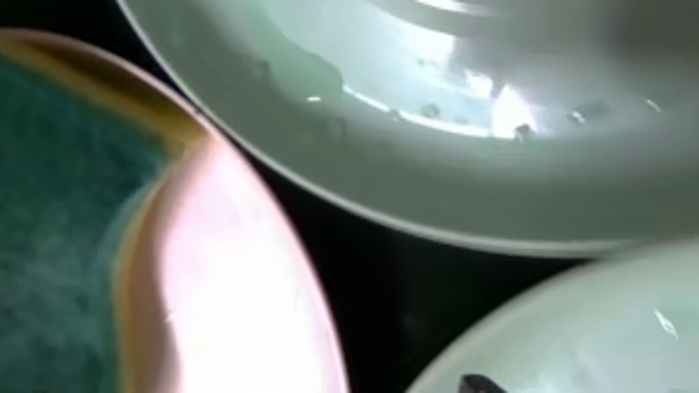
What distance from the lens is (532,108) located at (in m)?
0.153

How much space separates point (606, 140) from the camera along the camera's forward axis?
148mm

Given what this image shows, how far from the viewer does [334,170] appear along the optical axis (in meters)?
0.163

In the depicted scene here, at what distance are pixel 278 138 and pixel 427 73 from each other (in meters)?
0.034

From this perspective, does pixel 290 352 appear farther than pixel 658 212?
Yes

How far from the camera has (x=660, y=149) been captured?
0.471ft

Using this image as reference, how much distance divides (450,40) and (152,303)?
0.100m

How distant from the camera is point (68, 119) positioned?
15.5 centimetres

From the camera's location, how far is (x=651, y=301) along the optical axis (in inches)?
5.50

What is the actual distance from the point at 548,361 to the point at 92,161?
0.328 ft

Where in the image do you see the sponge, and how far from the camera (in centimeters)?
(26,259), 16.5 centimeters

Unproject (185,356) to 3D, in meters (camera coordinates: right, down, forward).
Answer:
(-0.043, 0.042, 0.193)

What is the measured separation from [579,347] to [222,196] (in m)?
0.080

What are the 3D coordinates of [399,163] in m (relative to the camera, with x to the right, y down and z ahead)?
(0.010, -0.007, 0.163)

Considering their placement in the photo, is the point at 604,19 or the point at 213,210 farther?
the point at 213,210

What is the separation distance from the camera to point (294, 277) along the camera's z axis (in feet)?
0.543

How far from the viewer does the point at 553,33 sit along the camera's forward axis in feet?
0.486
